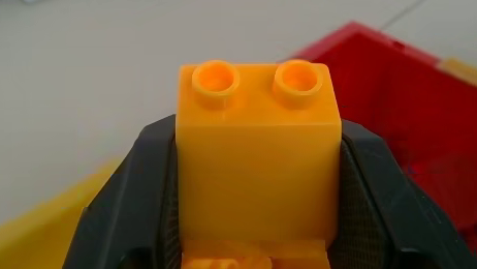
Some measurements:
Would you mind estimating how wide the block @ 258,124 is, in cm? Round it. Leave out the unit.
3

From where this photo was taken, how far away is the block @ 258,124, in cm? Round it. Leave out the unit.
8

